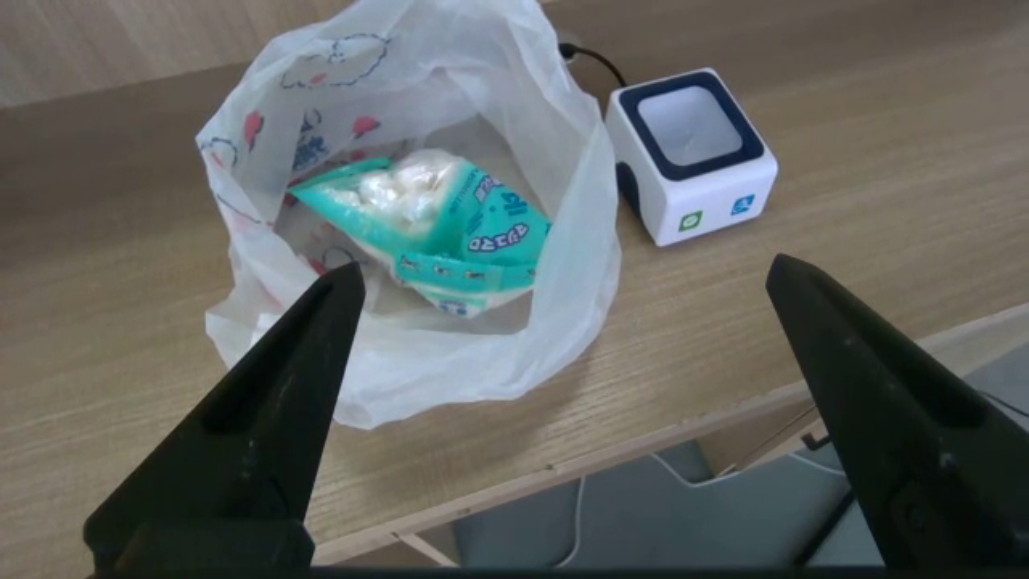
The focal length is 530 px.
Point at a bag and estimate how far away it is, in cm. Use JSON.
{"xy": [412, 74], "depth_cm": 42.4}
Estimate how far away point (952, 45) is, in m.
0.549
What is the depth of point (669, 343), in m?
0.358
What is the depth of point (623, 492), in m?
0.994
